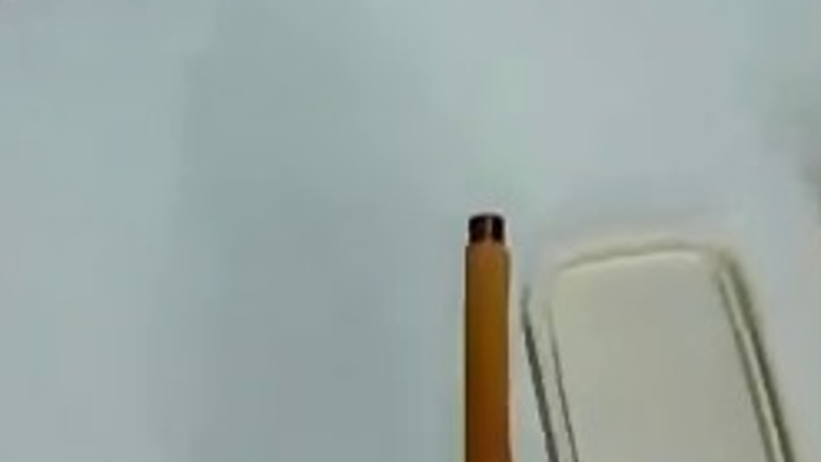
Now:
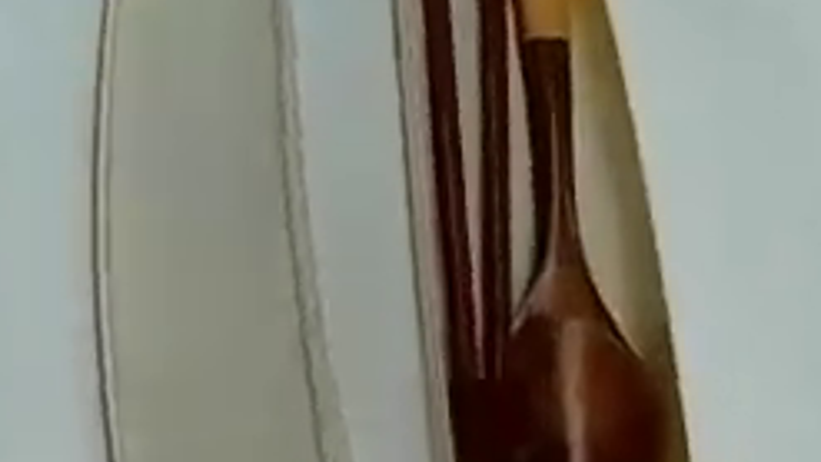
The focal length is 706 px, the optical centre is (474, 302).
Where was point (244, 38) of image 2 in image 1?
out of view
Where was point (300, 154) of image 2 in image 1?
out of view
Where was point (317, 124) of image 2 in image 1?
out of view
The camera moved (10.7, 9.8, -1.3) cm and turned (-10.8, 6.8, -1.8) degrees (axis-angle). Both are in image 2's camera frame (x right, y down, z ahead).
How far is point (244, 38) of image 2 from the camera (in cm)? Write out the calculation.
In image 1: out of view, so can't triangulate
Depth ~ 17.0 cm
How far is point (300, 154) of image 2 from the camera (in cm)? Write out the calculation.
In image 1: out of view, so can't triangulate
Depth ~ 16.5 cm
